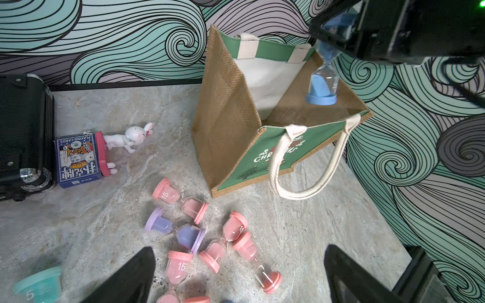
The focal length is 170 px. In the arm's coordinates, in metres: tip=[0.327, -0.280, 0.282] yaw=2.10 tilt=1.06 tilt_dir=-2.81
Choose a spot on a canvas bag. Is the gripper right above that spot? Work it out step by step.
Canvas bag: pixel (243, 146)
Spot straight below the gripper: (190, 263)
Offset right in the picture ≈ 0.037 m
Offset up in the picture ≈ 0.128 m
Picture right, in the arm's axes = (cos(yaw), sin(yaw)) = (cos(2.10), sin(2.10)) = (-0.505, 0.863)
Picture up, in the arm's axes = (-sin(yaw), cos(yaw)) = (-0.863, -0.505)
Move = offset right × picture right + offset up × picture up = 0.037 × (-0.505, 0.863) + 0.128 × (-0.863, -0.505) = (-0.129, -0.033) m
New position = tip + move = (0.327, -0.280) + (-0.129, -0.033) = (0.198, -0.313) m
Distance to move = √((-0.129)² + (-0.033)²) = 0.133 m
Lined up (within 0.02 m)? 0.133 ≥ 0.02, so no
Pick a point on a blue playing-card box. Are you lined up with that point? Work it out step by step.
Blue playing-card box: pixel (76, 152)
Spot straight below the gripper: (190, 263)
Offset right in the picture ≈ -0.234 m
Offset up in the picture ≈ 0.166 m
Picture right, in the arm's axes = (cos(yaw), sin(yaw)) = (cos(2.10), sin(2.10)) = (-0.505, 0.863)
Picture up, in the arm's axes = (-sin(yaw), cos(yaw)) = (-0.863, -0.505)
Move = offset right × picture right + offset up × picture up = -0.234 × (-0.505, 0.863) + 0.166 × (-0.863, -0.505) = (-0.025, -0.286) m
New position = tip + move = (0.327, -0.280) + (-0.025, -0.286) = (0.302, -0.566) m
Distance to move = √((-0.025)² + (-0.286)²) = 0.287 m
Lined up (within 0.02 m)? 0.287 ≥ 0.02, so no
